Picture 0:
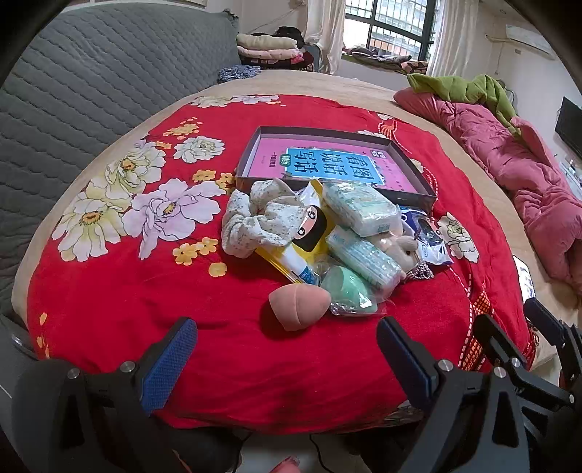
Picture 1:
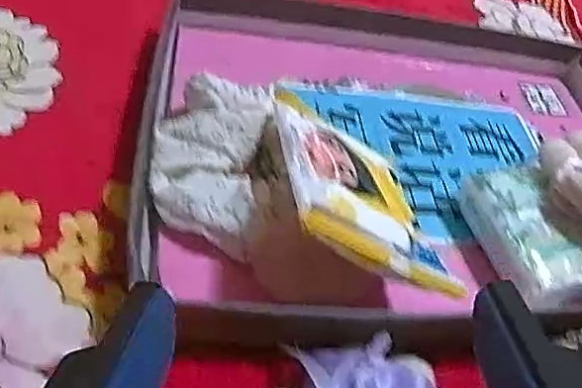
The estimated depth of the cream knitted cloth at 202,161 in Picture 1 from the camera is 26 cm.
